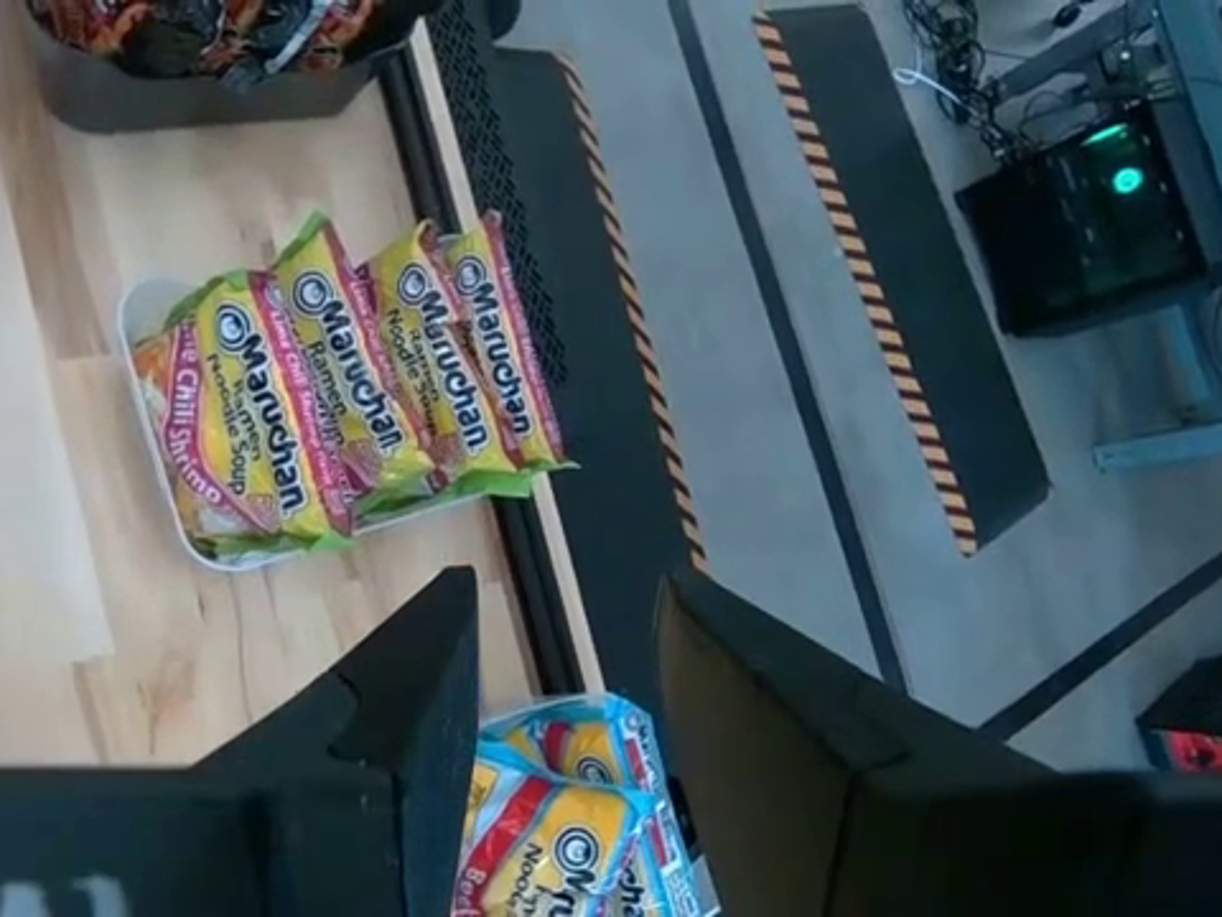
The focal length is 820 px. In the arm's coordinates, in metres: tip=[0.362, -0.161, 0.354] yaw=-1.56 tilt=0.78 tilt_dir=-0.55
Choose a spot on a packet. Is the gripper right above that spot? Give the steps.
Packet: pixel (477, 263)
Spot straight below the gripper: (183, 675)
Gap right in the image: about 0.107 m
Gap up in the image: about 0.202 m
Image right, in the arm's axes = (cos(yaw), sin(yaw)) = (cos(-1.56), sin(-1.56)) = (0.011, -1.000)
Image up, in the arm's axes = (-sin(yaw), cos(yaw)) = (1.000, 0.011)
Move = gap right * image right + gap up * image up = 0.107 * (0.011, -1.000) + 0.202 * (1.000, 0.011) = (0.203, -0.105) m
Target = tip + move = (0.362, -0.161) + (0.203, -0.105) = (0.565, -0.266) m
Length of the move = sqrt(0.203^2 + (-0.105)^2) = 0.229 m
Lined up (within 0.02 m)? 0.229 >= 0.02, so no
